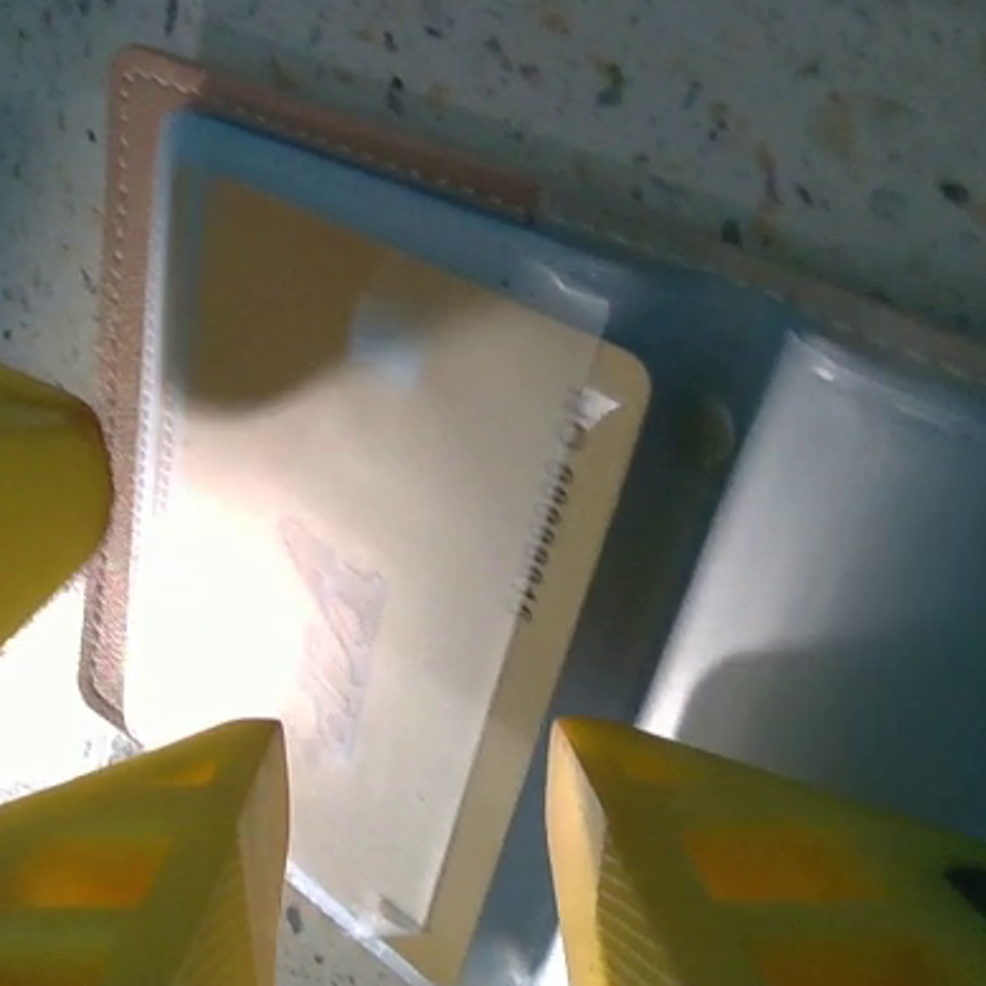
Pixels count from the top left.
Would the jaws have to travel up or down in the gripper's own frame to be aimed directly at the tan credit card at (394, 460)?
up
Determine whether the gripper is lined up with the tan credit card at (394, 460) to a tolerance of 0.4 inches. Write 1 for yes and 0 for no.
0
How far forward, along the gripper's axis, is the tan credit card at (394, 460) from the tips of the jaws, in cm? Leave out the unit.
1.9
